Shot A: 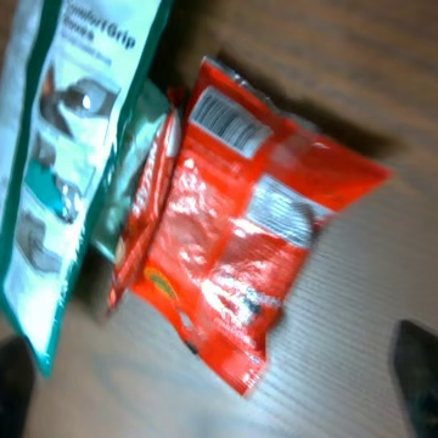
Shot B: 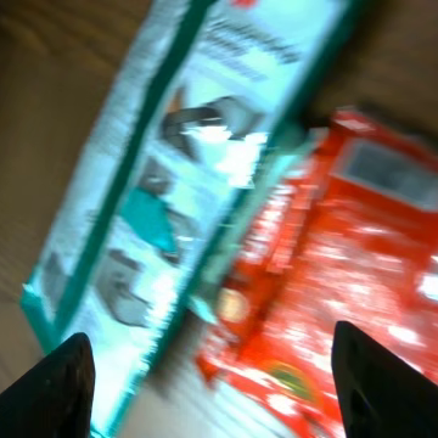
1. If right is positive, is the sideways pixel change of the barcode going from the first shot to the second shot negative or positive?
Positive
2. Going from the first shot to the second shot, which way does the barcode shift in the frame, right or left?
Right
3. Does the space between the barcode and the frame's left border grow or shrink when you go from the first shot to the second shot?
Grow
